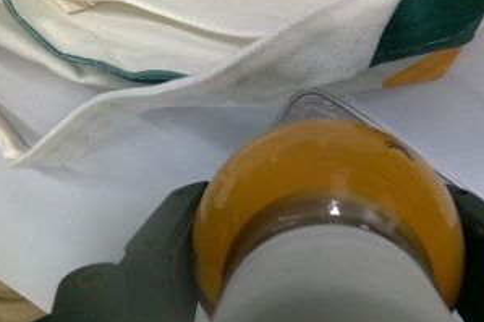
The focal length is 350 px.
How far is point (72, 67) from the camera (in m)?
0.16
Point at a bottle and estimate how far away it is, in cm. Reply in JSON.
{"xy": [329, 241], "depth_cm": 6.0}
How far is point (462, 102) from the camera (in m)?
0.21
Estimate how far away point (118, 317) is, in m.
0.06
